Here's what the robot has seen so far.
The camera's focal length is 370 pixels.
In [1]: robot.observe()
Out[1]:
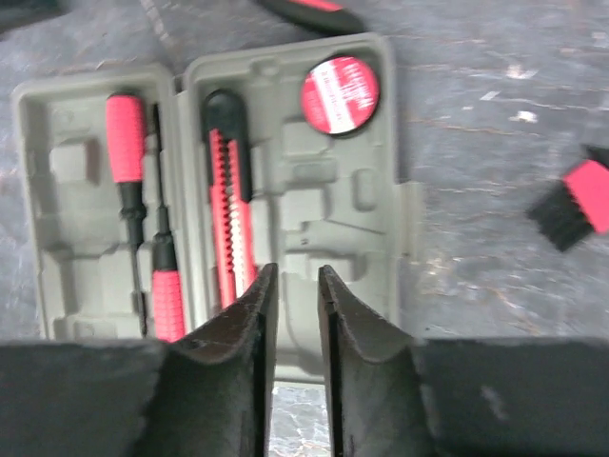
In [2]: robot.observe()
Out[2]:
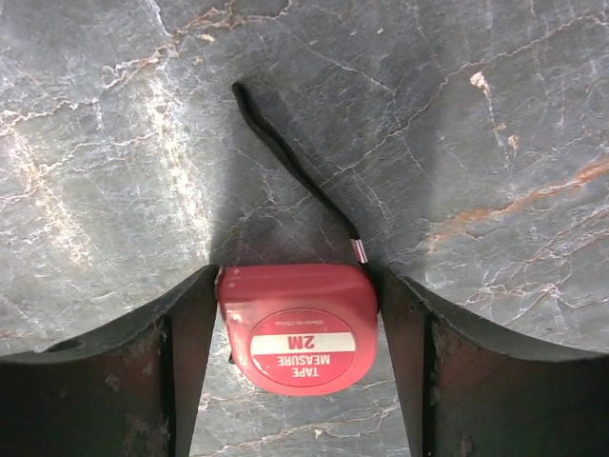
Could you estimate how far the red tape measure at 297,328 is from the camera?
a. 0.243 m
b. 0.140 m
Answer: b. 0.140 m
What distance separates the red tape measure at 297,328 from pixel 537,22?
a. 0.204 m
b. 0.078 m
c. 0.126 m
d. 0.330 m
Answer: c. 0.126 m
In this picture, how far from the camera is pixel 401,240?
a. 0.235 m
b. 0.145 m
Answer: b. 0.145 m
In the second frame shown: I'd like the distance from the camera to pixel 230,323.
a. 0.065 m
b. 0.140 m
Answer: b. 0.140 m
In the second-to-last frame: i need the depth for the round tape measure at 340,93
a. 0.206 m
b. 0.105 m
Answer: a. 0.206 m
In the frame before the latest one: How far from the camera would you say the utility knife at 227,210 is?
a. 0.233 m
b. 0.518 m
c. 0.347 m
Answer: a. 0.233 m
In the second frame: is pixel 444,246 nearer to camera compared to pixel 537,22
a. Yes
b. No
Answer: b. No
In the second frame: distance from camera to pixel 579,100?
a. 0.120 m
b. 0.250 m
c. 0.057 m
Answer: a. 0.120 m
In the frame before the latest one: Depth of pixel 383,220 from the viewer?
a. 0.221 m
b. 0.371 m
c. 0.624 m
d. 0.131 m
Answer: a. 0.221 m
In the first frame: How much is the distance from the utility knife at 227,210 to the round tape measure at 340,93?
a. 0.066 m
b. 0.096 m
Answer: b. 0.096 m
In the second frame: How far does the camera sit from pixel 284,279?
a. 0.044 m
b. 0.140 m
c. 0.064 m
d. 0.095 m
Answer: b. 0.140 m
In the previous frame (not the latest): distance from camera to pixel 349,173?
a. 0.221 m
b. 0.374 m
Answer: a. 0.221 m
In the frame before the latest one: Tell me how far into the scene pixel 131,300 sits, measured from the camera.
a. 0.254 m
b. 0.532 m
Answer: a. 0.254 m
